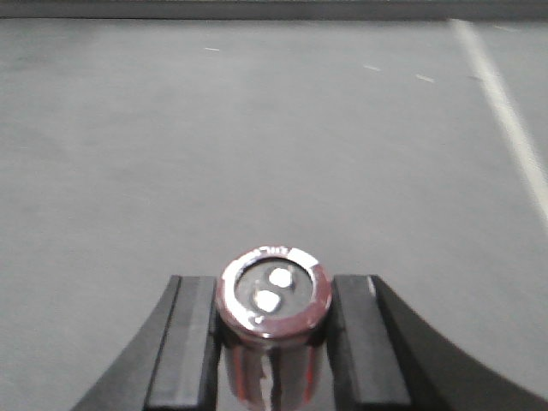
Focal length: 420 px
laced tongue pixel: Not in the image.
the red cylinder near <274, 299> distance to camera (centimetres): 10.0
